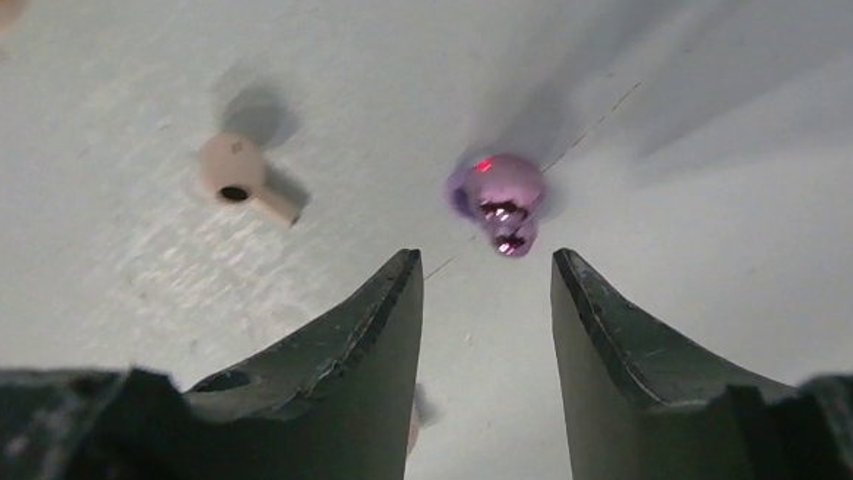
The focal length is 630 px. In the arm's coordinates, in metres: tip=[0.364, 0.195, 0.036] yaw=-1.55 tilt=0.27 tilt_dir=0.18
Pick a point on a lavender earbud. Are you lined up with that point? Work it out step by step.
Lavender earbud: pixel (498, 188)
Going straight down, the gripper lands at: (488, 223)
Gap right in the image ≈ 0.002 m
Gap up in the image ≈ 0.010 m
Image right, in the arm's axes = (cos(yaw), sin(yaw)) = (cos(-1.55), sin(-1.55)) = (0.021, -1.000)
Image up, in the arm's axes = (-sin(yaw), cos(yaw)) = (1.000, 0.021)
Move = gap right * image right + gap up * image up = 0.002 * (0.021, -1.000) + 0.010 * (1.000, 0.021) = (0.010, -0.002) m
Goal = tip + move = (0.364, 0.195) + (0.010, -0.002) = (0.374, 0.193) m
Distance to move = sqrt(0.010^2 + (-0.002)^2) = 0.010 m
Lined up (within 0.02 m)? 0.010 < 0.02, so yes
